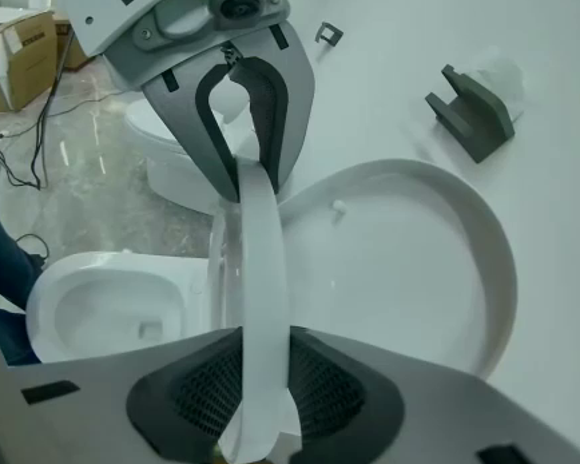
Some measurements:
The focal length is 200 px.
depth of the surface at [364, 133]
Roughly is fine. Don't use digits.
Six hundred twenty-two millimetres.
How much distance separates the camera from the surface at [275, 384]? Roughly is fine. Don't use digits.
Ninety-one millimetres.
Note to self: check how much farther the surface at [417, 330] is from the camera than the surface at [257, 245]. Roughly is fine. Don't use digits.
Ninety-five millimetres.
Going by depth from the camera, is the surface at [91, 149] the nearer one relative to the surface at [269, 169]? True or false?
False.
How far is the surface at [372, 112] from me, looking through this camera? Roughly is fine. Don't use digits.
Six hundred four millimetres.
Using depth, how far is the surface at [417, 330] from the surface at [372, 112]? Roughly is fine. Don't use digits.
Six hundred sixty-eight millimetres.
